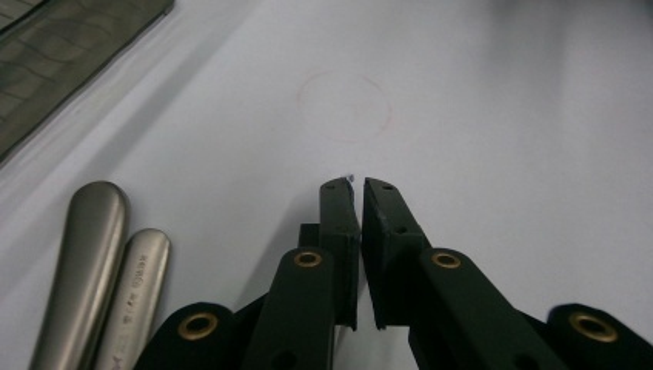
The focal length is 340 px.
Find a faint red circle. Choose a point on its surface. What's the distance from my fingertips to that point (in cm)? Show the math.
Where the fingertips would meet: pixel (354, 207), depth ~ 11.4 cm
Faint red circle: pixel (344, 107), depth ~ 14.1 cm
Ahead = object depth - fingertip depth = 14.1 - 11.4 = 2.7 cm
Right of the fingertips ~ -0.2 cm
Down from the fingertips ~ -4.0 cm
Straight-line distance = sqrt(ahead**2 + right**2 + down**2) = sqrt(2.7**2 + (-0.2)**2 + (-4.0)**2) = 4.8 cm
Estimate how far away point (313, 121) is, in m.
0.135
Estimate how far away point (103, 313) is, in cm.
9.0
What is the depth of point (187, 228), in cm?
10.7
